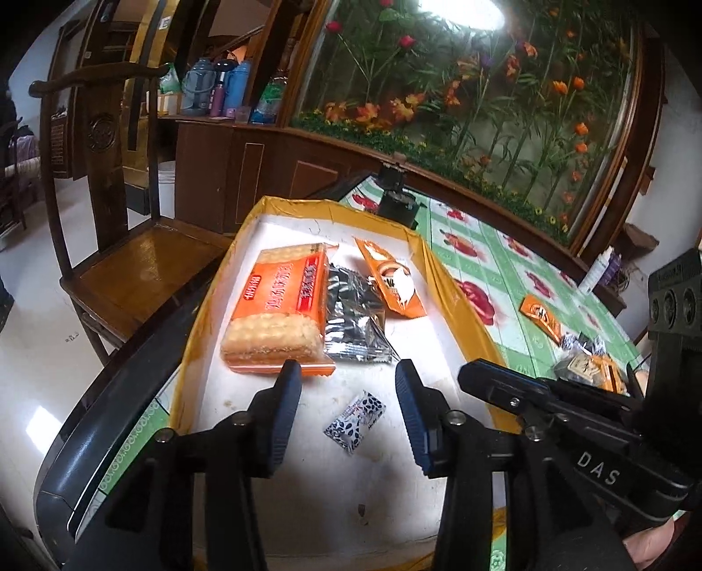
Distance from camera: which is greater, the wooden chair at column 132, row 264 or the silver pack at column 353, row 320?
The wooden chair
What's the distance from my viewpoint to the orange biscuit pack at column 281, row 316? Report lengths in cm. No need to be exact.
15 centimeters
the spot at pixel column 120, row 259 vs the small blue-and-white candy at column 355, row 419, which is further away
The spot at pixel column 120, row 259
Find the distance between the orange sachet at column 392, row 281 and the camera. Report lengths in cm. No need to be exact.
25 centimeters
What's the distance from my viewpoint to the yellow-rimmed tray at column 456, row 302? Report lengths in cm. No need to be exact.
23 centimeters
